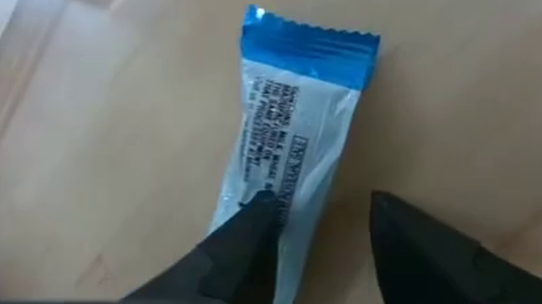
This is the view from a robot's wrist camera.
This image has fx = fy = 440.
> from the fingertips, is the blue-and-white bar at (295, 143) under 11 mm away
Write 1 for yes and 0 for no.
0
